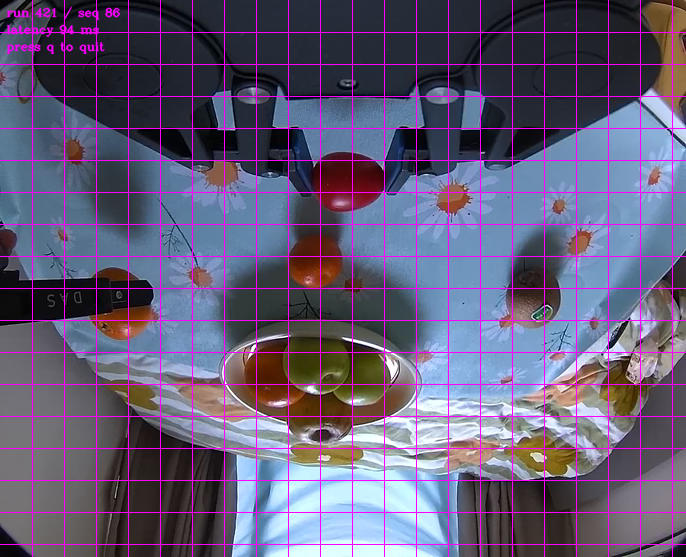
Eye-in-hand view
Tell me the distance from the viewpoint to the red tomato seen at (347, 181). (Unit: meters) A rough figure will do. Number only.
0.13
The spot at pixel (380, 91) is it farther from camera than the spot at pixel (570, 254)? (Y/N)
N
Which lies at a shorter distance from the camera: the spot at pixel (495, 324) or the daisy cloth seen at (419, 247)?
daisy cloth seen at (419, 247)
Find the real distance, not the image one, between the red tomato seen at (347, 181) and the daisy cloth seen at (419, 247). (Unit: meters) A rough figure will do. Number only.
0.11
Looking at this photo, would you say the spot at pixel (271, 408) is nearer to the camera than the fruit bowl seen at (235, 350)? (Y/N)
N
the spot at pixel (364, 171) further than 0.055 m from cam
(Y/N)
Y
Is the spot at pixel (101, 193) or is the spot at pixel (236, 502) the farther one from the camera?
spot at pixel (236, 502)
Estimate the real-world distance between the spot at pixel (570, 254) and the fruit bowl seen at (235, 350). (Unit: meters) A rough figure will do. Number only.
0.30
